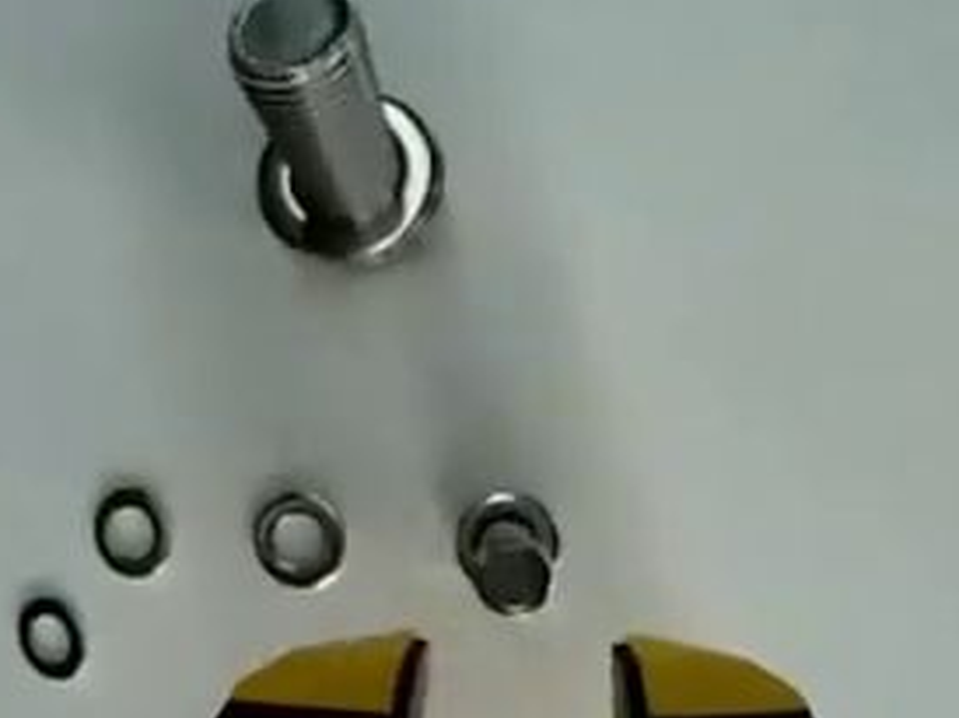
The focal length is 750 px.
Q1. If a cloth were dragged sideways across the view toward the right, which would be the final one it met, the large bolt @ <330, 131> or the small bolt @ <509, 551>?
A1. The small bolt.

Q2. To push the small bolt @ <509, 551> away from the large bolt @ <330, 131>, should I put my hand on the left or right side of the small bolt @ <509, 551>, as seen from the camera?
A2. Left.

Q3. If this image loads line by line from the bottom up, which of the large bolt @ <330, 131> or the washers @ <299, 534> appears on screen first?
A3. The washers.

